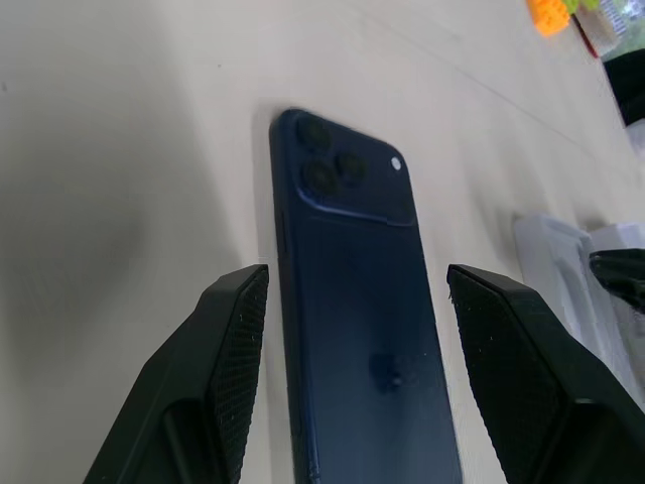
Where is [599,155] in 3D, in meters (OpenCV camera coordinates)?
(0.351, -0.111, 0.492)

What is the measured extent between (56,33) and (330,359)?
126 mm

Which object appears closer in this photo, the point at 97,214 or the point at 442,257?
the point at 97,214

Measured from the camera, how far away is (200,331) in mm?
69

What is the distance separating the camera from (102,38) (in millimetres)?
118

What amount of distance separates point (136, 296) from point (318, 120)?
0.097 metres

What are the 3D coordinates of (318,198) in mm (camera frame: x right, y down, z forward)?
(-1, -17, 147)

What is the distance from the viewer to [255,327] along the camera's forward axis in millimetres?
93

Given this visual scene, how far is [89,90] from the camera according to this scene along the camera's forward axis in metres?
0.111

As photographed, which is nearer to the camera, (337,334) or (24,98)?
(24,98)

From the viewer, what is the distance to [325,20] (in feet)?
0.639

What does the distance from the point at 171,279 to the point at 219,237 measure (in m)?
0.021

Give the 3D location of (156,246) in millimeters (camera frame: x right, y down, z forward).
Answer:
(-46, 1, 110)

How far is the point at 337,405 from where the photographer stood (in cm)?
12.7

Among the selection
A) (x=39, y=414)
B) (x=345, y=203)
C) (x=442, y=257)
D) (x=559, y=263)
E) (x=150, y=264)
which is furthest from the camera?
(x=559, y=263)

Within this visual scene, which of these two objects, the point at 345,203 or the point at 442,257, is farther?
the point at 442,257

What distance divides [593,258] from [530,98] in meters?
0.234

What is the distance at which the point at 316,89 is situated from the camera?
0.571 ft

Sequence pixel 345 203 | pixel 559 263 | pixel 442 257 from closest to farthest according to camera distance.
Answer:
pixel 345 203 < pixel 442 257 < pixel 559 263

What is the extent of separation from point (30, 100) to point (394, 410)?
0.484 ft

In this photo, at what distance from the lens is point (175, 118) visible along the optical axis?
12.6cm

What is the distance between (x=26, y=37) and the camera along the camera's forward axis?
0.341 feet

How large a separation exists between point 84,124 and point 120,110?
1.2 cm
